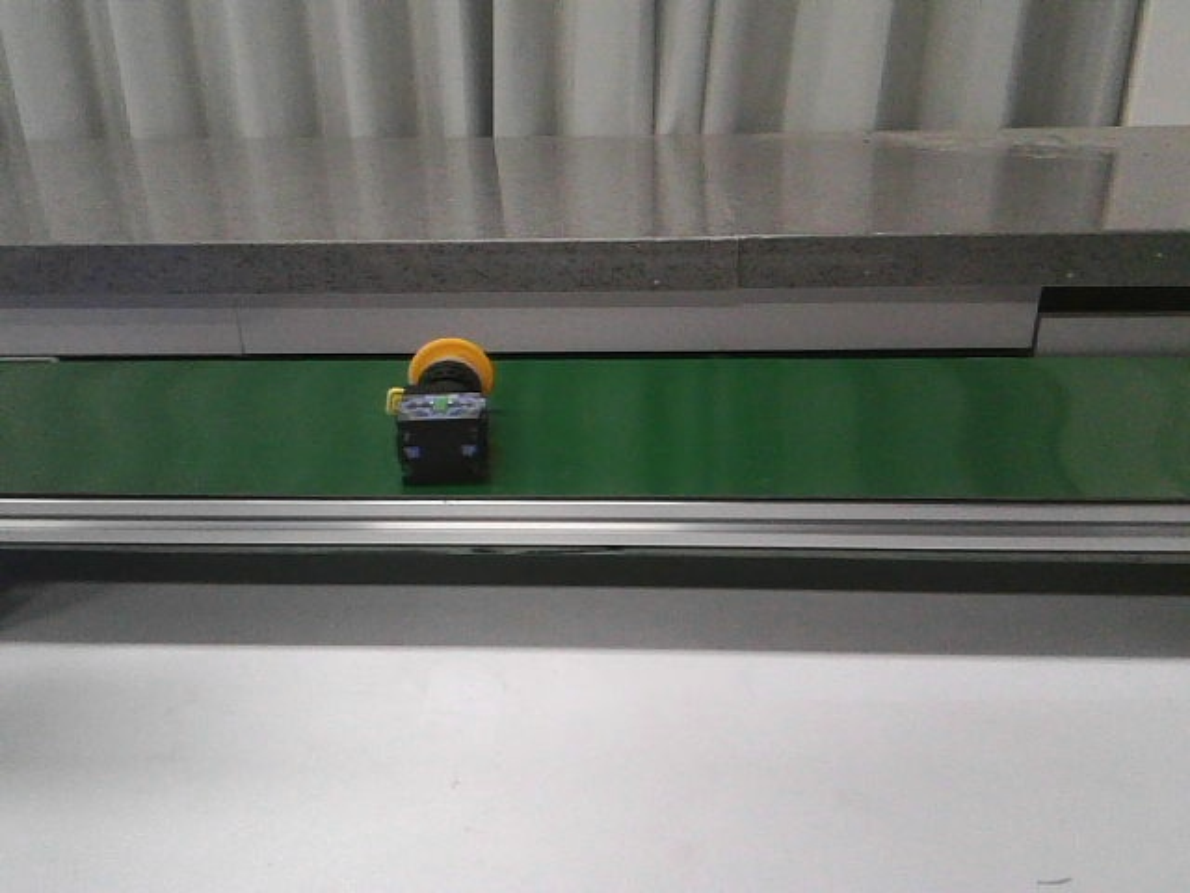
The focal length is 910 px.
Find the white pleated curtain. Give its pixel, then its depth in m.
(71, 69), 1.272 m
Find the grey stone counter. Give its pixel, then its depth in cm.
(670, 244), 64.3 cm
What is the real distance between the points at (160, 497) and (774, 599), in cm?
26.1
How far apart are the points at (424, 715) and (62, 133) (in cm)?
127.3
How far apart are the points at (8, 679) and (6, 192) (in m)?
1.260
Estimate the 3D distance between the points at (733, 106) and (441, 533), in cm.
100.6
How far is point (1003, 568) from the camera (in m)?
0.421
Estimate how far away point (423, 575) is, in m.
0.429
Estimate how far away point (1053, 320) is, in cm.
67.2
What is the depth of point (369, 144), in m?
1.246
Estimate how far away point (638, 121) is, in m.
1.210
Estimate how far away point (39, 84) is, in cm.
124.6
